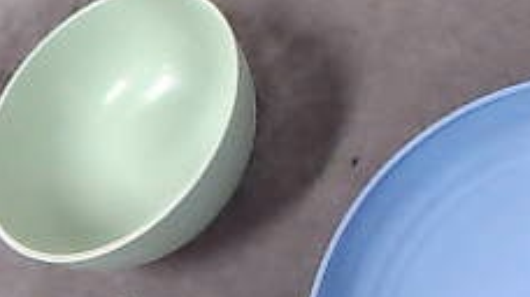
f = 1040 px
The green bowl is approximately 13 cm in width.
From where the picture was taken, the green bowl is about 52 cm away.
